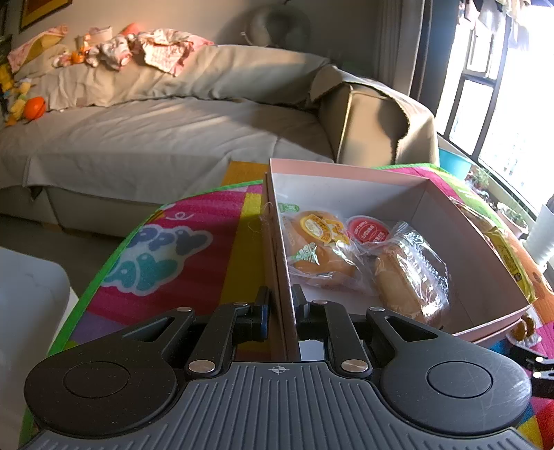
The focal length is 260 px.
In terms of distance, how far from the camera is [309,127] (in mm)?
840

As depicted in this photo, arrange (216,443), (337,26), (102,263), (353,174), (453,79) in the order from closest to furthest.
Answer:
1. (216,443)
2. (353,174)
3. (102,263)
4. (337,26)
5. (453,79)

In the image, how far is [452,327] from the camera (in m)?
0.172

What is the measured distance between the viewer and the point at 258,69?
102.0 centimetres

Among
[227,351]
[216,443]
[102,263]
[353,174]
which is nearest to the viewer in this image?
[216,443]

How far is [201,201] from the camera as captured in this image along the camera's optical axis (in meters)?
0.288

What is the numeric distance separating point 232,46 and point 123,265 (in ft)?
3.891

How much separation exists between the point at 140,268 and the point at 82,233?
0.943 metres

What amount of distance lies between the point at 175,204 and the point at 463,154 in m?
3.261

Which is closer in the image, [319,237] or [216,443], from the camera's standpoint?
[216,443]

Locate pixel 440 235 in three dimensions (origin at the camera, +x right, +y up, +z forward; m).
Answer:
(0.172, -0.008, 0.236)

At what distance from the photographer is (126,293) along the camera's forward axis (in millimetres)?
177

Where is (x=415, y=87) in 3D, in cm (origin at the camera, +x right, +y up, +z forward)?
(54.7, 56.1, 81.2)

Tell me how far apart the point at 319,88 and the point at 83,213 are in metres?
0.991

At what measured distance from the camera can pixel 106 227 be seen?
0.797m

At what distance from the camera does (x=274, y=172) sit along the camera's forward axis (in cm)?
23.4

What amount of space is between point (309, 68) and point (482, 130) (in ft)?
8.075

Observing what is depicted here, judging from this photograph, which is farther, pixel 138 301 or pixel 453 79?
pixel 453 79

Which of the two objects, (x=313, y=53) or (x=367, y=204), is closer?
(x=367, y=204)

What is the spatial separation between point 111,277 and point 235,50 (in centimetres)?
118.5

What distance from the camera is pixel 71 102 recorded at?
1020 mm

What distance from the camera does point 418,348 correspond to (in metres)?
0.062

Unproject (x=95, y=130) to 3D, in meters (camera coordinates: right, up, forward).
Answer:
(-0.633, 0.340, 0.688)
